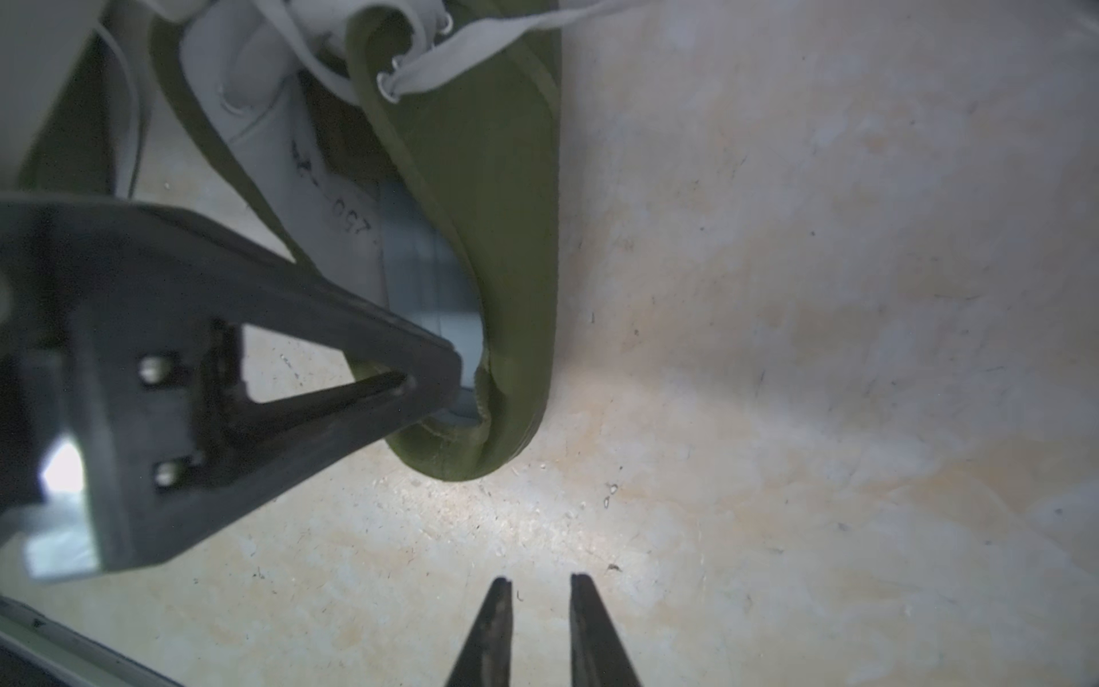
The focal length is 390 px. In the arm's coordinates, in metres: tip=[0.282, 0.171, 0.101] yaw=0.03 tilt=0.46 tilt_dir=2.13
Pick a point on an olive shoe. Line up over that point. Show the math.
Olive shoe: at (494, 238)
Spot straight below the gripper: (591, 462)
Error right in the image ≈ -0.031 m
Error up in the image ≈ 0.088 m
Image right, in the arm's axes = (cos(yaw), sin(yaw)) = (cos(0.03), sin(0.03)) = (1.000, 0.030)
Image up, in the arm's axes = (-sin(yaw), cos(yaw)) = (-0.030, 1.000)
Move = error right × image right + error up × image up = -0.031 × (1.000, 0.030) + 0.088 × (-0.030, 1.000) = (-0.034, 0.087) m
Target = tip + move = (0.282, 0.171) + (-0.034, 0.087) = (0.248, 0.258) m
Length of the move = √((-0.034)² + 0.087²) = 0.093 m
Lined up already (within 0.02 m)? 0.093 ≥ 0.02, so no
